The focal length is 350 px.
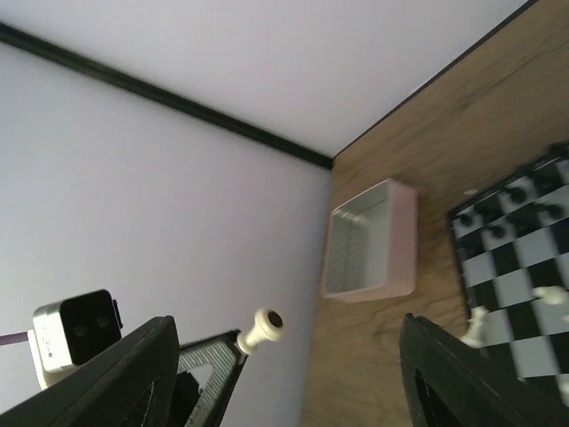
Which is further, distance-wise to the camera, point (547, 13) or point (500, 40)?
point (500, 40)

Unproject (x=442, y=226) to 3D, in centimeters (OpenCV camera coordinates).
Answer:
(21.9, 1.8, 47.4)

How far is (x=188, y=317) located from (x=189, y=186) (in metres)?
0.279

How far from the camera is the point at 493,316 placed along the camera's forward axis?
35.2 centimetres

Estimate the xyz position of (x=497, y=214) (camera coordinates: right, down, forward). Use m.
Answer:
(0.238, 0.002, 0.381)

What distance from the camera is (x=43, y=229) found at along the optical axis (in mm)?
627

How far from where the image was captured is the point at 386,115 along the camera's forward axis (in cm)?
73.0

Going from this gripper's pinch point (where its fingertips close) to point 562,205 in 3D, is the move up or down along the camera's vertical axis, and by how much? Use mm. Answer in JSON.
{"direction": "up", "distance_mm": 41}

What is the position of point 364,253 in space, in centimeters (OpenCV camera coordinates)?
(14.8, 7.1, 62.6)

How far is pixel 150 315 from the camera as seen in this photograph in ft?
2.163

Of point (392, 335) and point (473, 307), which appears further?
point (392, 335)

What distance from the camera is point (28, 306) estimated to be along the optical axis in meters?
0.584

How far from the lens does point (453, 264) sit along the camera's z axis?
438 millimetres

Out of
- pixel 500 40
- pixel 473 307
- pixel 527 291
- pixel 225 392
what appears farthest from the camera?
pixel 500 40

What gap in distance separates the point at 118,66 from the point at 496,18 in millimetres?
709

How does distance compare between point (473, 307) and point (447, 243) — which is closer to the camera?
point (473, 307)

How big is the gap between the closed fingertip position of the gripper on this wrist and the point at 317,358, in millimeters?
616

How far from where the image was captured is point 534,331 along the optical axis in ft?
1.025

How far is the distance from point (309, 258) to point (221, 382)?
65.2 centimetres

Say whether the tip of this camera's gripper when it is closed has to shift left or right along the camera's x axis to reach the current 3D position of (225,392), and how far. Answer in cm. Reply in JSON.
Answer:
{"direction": "left", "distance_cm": 3.5}

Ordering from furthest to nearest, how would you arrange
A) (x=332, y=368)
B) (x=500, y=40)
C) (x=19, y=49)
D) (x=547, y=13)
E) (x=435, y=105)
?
(x=19, y=49)
(x=332, y=368)
(x=435, y=105)
(x=500, y=40)
(x=547, y=13)

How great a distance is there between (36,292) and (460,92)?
770 millimetres

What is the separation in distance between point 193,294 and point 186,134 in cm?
36.4

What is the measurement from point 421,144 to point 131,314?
60.0cm

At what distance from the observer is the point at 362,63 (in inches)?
24.55

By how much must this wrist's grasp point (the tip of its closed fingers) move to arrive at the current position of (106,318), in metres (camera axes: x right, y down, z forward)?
(-0.121, 0.037, 0.138)

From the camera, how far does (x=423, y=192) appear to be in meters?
0.531
